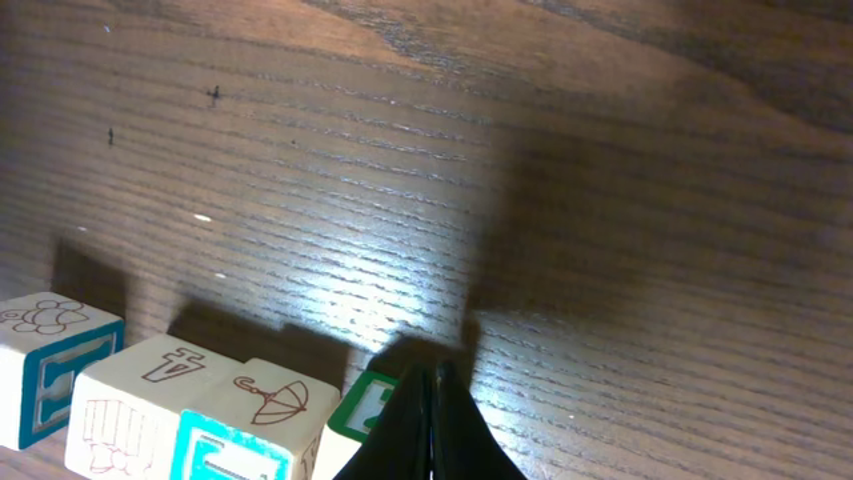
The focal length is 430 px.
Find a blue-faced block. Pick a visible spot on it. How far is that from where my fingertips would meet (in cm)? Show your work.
Where the fingertips would meet: pixel (421, 396), depth ≈ 9.5 cm
Blue-faced block: pixel (60, 334), depth ≈ 12.0 cm
Forward = object depth - fingertip depth = 12.0 - 9.5 = 2.5 cm
Right of the fingertips ≈ -10.1 cm
Down from the fingertips ≈ -0.8 cm
Distance = √(forward² + right² + down²) = √(2.5² + (-10.1)² + (-0.8)²) = 10.4 cm
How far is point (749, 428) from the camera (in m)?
0.105
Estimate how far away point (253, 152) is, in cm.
12.0
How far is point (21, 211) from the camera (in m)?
0.139
